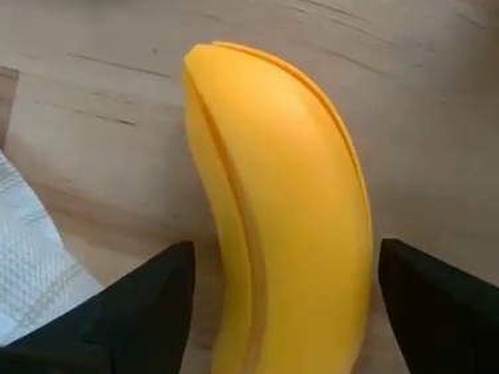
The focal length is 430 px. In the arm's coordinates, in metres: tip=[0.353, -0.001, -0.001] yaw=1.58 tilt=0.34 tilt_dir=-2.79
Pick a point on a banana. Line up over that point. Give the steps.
Banana: at (276, 231)
Going straight down, the gripper lands at: (294, 257)
Error right in the image ≈ -0.004 m
Error up in the image ≈ 0.009 m
Image right, in the arm's axes = (cos(yaw), sin(yaw)) = (cos(1.58), sin(1.58)) = (-0.009, 1.000)
Image up, in the arm's axes = (-sin(yaw), cos(yaw)) = (-1.000, -0.009)
Move = error right × image right + error up × image up = -0.004 × (-0.009, 1.000) + 0.009 × (-1.000, -0.009) = (-0.009, -0.004) m
Target = tip + move = (0.353, -0.001) + (-0.009, -0.004) = (0.344, -0.005) m
Distance to move = √((-0.009)² + (-0.004)²) = 0.010 m
Lined up to begin with (within 0.02 m)? 0.010 < 0.02, so yes
